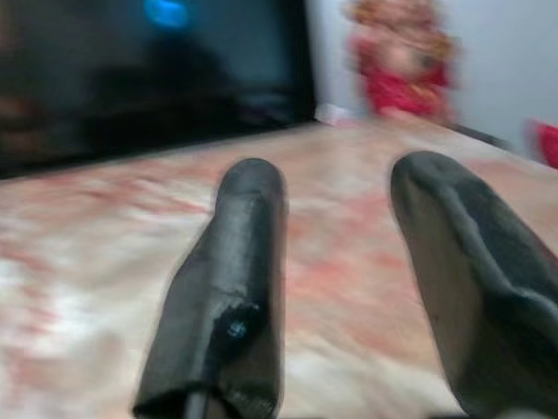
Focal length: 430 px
> What's the depth of the spot at pixel x=304, y=257 in this frame in millimetres?
388 millimetres
> Find the distance between the spot at pixel x=160, y=205 and the camera. I need it in millimetres.
565 millimetres
> what depth is the spot at pixel x=426, y=301 at
I need it in millimetres.
86 millimetres
> Verify: the spot at pixel x=450, y=144 has smaller depth from the camera than the spot at pixel x=10, y=297. Return a boolean.
false
> So how far away from us is the spot at pixel x=23, y=308 in this picture in millimetres?
372 millimetres
> Work out how far the spot at pixel x=467, y=218 is from the camera's viewpoint. I need it in millimetres.
68 millimetres
> I want to know how far the spot at pixel x=10, y=297 is from the spot at pixel x=23, y=308. I need it in millimetres.
34 millimetres
> Now find how far the spot at pixel x=450, y=144 is from the spot at pixel x=467, y=218. I need it in millimetres.
730 millimetres
